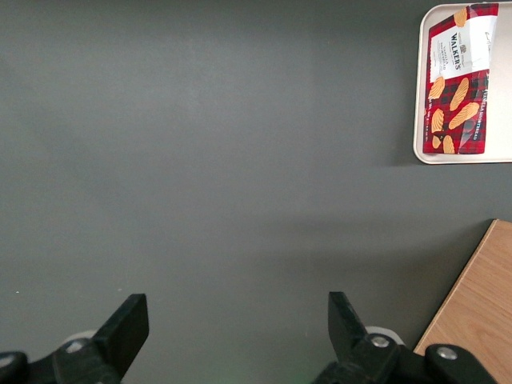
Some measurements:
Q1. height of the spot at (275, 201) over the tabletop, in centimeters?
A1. About 0.0 centimetres.

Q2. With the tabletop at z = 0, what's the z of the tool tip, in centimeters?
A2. About 42.7 centimetres.

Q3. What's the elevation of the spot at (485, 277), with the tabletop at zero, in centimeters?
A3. About 5.7 centimetres.

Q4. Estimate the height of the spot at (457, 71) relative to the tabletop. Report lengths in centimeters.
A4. About 6.4 centimetres.

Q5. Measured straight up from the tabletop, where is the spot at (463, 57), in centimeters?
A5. About 7.7 centimetres.

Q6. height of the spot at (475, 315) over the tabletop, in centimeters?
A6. About 8.4 centimetres.

